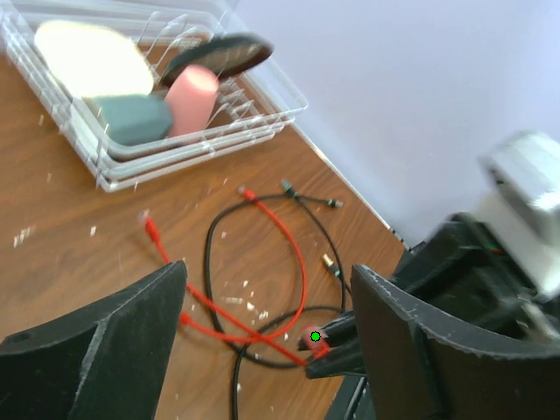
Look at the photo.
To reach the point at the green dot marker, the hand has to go right.
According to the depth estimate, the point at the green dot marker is 0.21 m from the camera.
